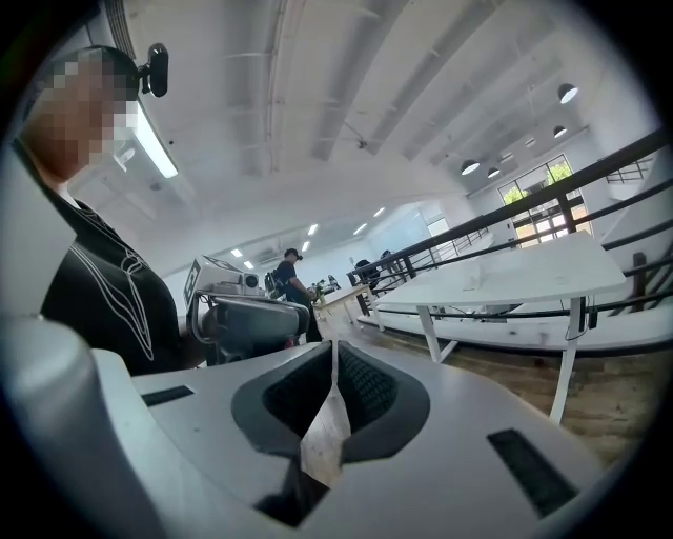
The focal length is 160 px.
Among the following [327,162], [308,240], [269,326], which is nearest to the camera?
[269,326]

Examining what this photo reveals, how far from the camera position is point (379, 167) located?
4.115 metres

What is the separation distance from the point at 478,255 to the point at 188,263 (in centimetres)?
432.1

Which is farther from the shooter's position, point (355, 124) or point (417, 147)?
point (417, 147)

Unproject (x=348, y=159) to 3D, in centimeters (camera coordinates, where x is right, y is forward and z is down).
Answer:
(30.6, 379.7, -289.1)

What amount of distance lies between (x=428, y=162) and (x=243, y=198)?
6.279m

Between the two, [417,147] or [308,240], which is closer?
[417,147]

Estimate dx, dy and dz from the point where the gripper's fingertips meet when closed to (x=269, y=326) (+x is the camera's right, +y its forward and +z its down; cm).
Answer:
(-5.9, 3.7, 0.5)

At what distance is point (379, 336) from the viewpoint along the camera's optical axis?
7.906 ft

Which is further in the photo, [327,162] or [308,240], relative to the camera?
[308,240]

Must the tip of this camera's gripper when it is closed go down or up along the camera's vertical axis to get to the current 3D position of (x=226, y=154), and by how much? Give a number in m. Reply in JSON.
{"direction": "up", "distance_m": 2.073}

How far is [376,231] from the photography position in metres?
6.929

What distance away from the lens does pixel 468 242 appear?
17.301ft

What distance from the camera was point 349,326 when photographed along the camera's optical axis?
3.328 m

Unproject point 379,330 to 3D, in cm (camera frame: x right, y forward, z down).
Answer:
(73.2, 263.3, 109.5)

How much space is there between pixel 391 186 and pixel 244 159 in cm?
379.7

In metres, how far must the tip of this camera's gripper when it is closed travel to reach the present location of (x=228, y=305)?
0.115

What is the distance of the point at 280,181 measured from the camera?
3.161 m

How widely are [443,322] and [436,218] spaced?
550.9 centimetres

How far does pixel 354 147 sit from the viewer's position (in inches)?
138.61

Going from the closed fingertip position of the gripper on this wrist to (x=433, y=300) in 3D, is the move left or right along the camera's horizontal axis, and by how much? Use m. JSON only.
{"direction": "right", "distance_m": 0.494}

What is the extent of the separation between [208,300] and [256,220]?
131.06 inches

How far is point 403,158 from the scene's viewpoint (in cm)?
447.7

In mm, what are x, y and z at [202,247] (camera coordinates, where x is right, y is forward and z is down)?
(-2672, 2603, -386)

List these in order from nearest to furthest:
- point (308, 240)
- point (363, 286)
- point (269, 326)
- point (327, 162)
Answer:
point (269, 326), point (363, 286), point (327, 162), point (308, 240)

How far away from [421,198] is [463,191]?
9.801 ft

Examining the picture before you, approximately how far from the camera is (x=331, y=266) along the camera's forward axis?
6.445 m
